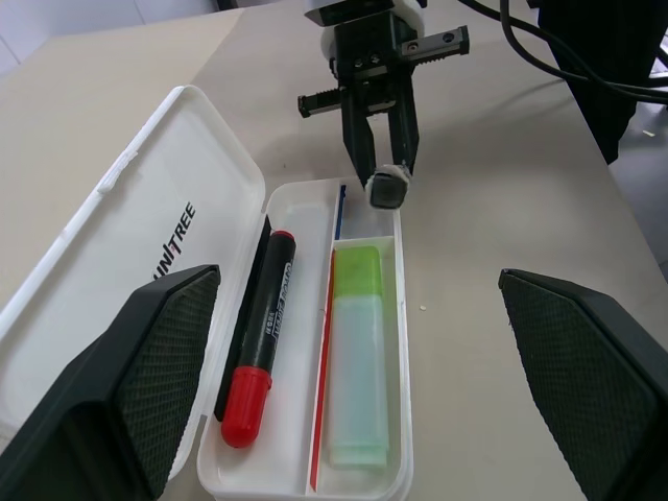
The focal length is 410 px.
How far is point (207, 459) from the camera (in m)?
0.178
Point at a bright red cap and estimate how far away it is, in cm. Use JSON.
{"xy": [252, 381], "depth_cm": 19.2}
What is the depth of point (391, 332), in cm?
21.1
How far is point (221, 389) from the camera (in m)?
0.198
